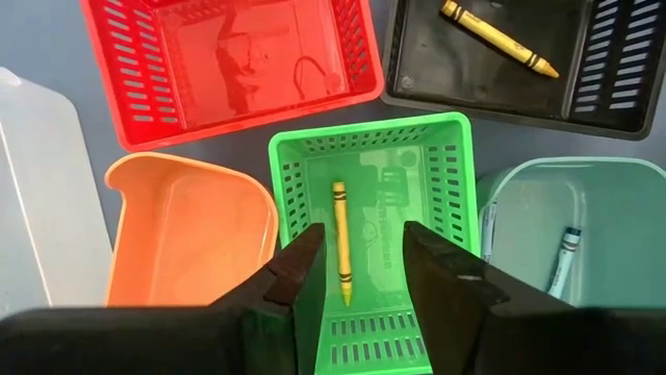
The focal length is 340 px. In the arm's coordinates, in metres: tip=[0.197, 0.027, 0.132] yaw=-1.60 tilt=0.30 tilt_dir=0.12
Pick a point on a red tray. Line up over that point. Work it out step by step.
Red tray: pixel (230, 63)
Going straight down, the gripper lands at: (355, 199)
Gap right in the picture: about -0.087 m
Gap up in the picture: about 0.097 m
Picture right, in the arm's axes = (cos(yaw), sin(yaw)) = (cos(-1.60), sin(-1.60)) = (-0.029, -1.000)
Picture up, in the arm's axes = (-sin(yaw), cos(yaw)) = (1.000, -0.029)
Move = gap right * picture right + gap up * picture up = -0.087 * (-0.029, -1.000) + 0.097 * (1.000, -0.029) = (0.100, 0.084) m
Goal = tip + move = (0.197, 0.027) + (0.100, 0.084) = (0.297, 0.111) m
Length of the move = sqrt(0.100^2 + 0.084^2) = 0.131 m
Lined up before the move (within 0.02 m)? 0.131 >= 0.02, so no
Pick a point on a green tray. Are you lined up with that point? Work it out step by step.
Green tray: pixel (369, 223)
Going straight down, the gripper lands at: (355, 199)
Gap right in the picture: about 0.012 m
Gap up in the picture: about -0.018 m
Picture right, in the arm's axes = (cos(yaw), sin(yaw)) = (cos(-1.60), sin(-1.60)) = (-0.029, -1.000)
Picture up, in the arm's axes = (-sin(yaw), cos(yaw)) = (1.000, -0.029)
Move = gap right * picture right + gap up * picture up = 0.012 * (-0.029, -1.000) + (-0.018) * (1.000, -0.029) = (-0.018, -0.011) m
Goal = tip + move = (0.197, 0.027) + (-0.018, -0.011) = (0.179, 0.016) m
Length of the move = sqrt((-0.018)^2 + (-0.011)^2) = 0.021 m
Lined up (within 0.02 m)? 0.021 >= 0.02, so no
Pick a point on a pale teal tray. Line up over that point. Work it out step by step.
Pale teal tray: pixel (586, 242)
Going straight down, the gripper lands at: (355, 199)
Gap right in the picture: about 0.167 m
Gap up in the picture: about -0.031 m
Picture right, in the arm's axes = (cos(yaw), sin(yaw)) = (cos(-1.60), sin(-1.60)) = (-0.029, -1.000)
Picture up, in the arm's axes = (-sin(yaw), cos(yaw)) = (1.000, -0.029)
Move = gap right * picture right + gap up * picture up = 0.167 * (-0.029, -1.000) + (-0.031) * (1.000, -0.029) = (-0.036, -0.166) m
Goal = tip + move = (0.197, 0.027) + (-0.036, -0.166) = (0.161, -0.139) m
Length of the move = sqrt((-0.036)^2 + (-0.166)^2) = 0.170 m
Lined up before the move (within 0.02 m)? 0.170 >= 0.02, so no
